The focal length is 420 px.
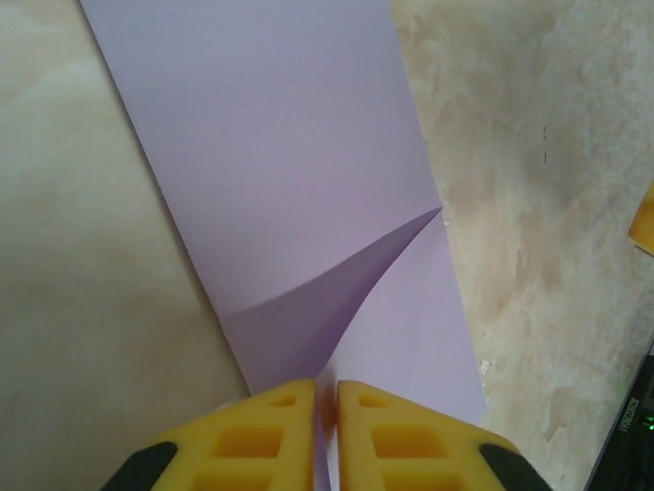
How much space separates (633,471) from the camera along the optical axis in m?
0.315

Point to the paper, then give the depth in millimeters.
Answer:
(289, 181), 113 millimeters

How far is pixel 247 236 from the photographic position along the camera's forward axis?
4.10 inches

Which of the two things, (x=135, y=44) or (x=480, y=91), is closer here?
(x=135, y=44)

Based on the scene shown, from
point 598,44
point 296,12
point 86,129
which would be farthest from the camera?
point 598,44

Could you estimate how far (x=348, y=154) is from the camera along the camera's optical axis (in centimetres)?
12.8

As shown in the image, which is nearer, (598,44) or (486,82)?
(486,82)

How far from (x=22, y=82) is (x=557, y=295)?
258 millimetres

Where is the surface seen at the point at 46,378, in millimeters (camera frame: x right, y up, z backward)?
(-51, -24, -75)

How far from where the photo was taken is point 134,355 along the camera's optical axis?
8.6 centimetres

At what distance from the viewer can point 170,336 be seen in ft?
0.298

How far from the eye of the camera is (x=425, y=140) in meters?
0.154

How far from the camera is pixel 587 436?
279 millimetres

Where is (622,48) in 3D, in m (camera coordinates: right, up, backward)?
(0.237, 0.158, -0.336)

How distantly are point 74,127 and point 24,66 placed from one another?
1.2 centimetres

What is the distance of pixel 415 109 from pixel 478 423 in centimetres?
13.3

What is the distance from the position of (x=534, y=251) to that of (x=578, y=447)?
0.145m

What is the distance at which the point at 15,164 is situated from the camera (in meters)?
0.072
